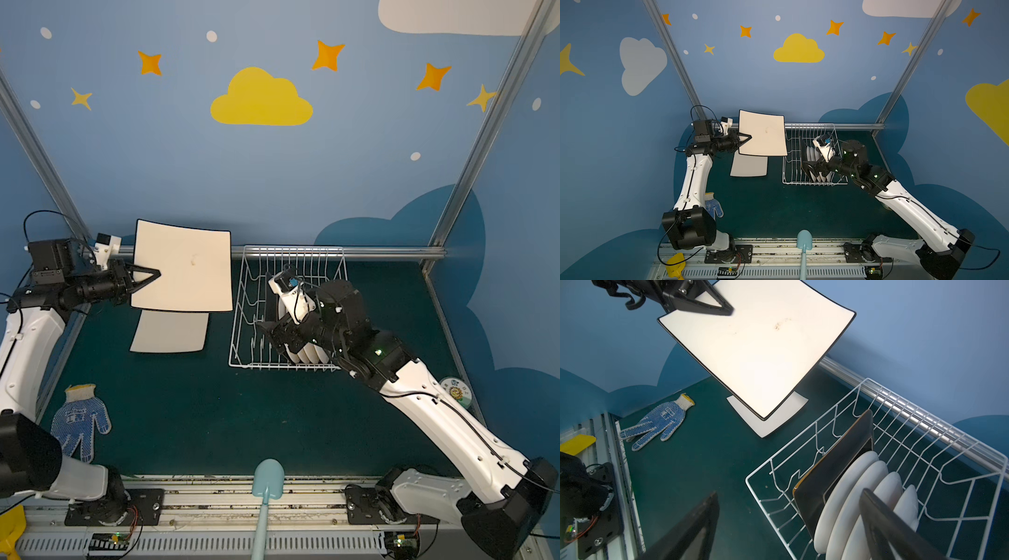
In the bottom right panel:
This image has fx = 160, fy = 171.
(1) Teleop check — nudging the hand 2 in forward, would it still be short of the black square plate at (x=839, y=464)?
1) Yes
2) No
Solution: 1
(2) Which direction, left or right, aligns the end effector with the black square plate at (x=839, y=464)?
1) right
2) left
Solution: 1
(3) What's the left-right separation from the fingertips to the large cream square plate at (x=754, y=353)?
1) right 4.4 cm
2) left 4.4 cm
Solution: 2
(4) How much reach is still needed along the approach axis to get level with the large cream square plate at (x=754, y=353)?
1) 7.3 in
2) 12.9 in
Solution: 1
